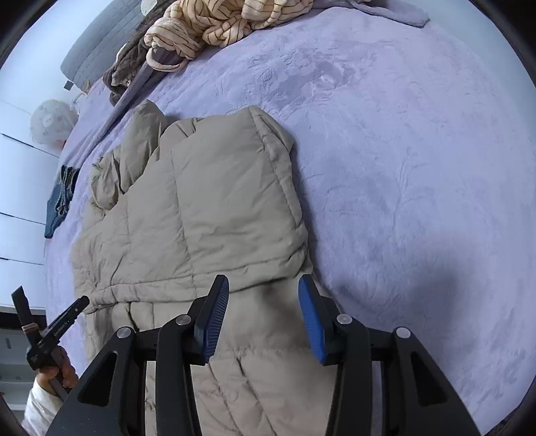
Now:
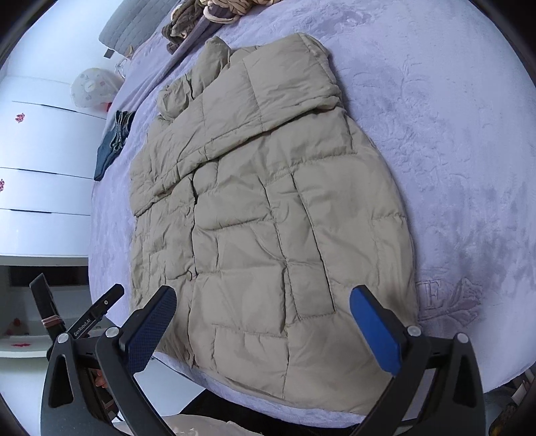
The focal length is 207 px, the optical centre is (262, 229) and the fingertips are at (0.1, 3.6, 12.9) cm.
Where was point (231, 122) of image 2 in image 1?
[158, 269]
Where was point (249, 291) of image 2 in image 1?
out of view
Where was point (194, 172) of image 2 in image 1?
[130, 304]
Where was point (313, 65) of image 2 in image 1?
[267, 187]
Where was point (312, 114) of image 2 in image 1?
[263, 286]
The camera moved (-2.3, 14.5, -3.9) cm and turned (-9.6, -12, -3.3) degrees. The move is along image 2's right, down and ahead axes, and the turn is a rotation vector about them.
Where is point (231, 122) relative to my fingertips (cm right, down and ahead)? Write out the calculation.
Same point in image 1: (158, 269)
Lens distortion: too large to triangulate
Estimated depth ≈ 25.0 cm
Right of the camera ≈ -4.2 cm
Down from the camera ≈ -14.4 cm
From the fingertips = (right, down, depth) − fingertips = (-4.2, -14.4, 25.0) − (0.1, 3.6, 12.9) = (-4.3, -18.0, 12.1) cm
If I closed now, would that point be between the fingertips? no
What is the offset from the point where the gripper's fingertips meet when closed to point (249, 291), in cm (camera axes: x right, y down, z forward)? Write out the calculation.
Same point in image 1: out of view, so can't triangulate
Estimated depth ≈ 21.8 cm
Right of the camera ≈ -1.4 cm
Down from the camera ≈ 6.8 cm
From the fingertips = (right, down, depth) − fingertips = (-1.4, 6.8, 21.8) − (0.1, 3.6, 12.9) = (-1.5, 3.2, 8.9) cm
If I closed now, would that point be between the fingertips? no
